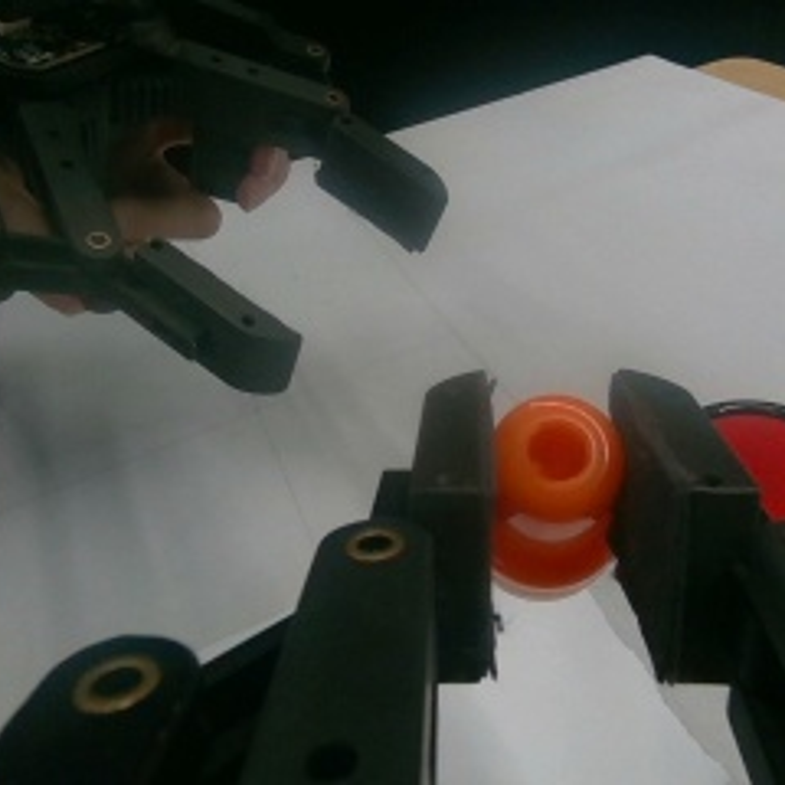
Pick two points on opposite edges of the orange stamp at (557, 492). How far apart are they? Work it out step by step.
True span ≈ 2.7 cm
Edges: (554, 597), (561, 397)
Span in pixels = sqrt((561 - 554)^2 + (597 - 397)^2) = 200 px
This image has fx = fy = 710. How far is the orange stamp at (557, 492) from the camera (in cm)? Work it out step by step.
Depth = focal length * true span / span in pixels = 710 * 2.7 / 200 = 9.6 cm
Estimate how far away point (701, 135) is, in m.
0.452
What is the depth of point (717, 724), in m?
0.182
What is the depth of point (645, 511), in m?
0.084
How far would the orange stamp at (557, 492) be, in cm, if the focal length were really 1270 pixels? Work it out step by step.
Depth = focal length * true span / span in pixels = 1270 * 2.7 / 200 = 17.1 cm
